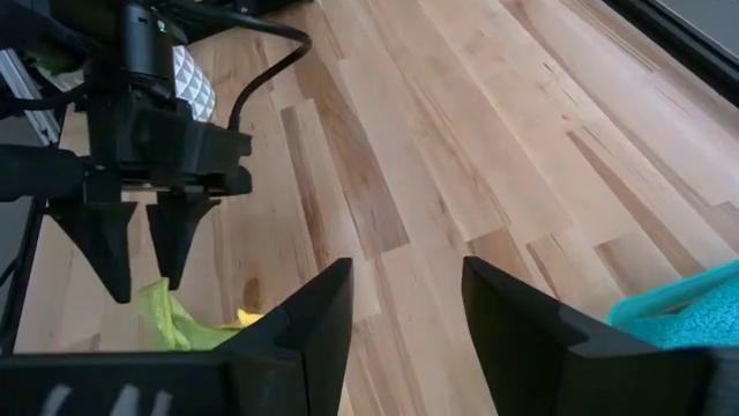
**Which side should I shove the lime green microfiber towel @ column 186, row 335 from, left or right, so it slides out of the frame across the closer side edge? Return JSON.**
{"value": "right"}

**Would it be wrong to say the part of the teal towel @ column 704, row 325 is in the right half of the picture? Return JSON.**
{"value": "no"}

**To keep the part of the teal towel @ column 704, row 325 in view, which half of the photo should you cover, the right or left? Return JSON.**
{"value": "left"}

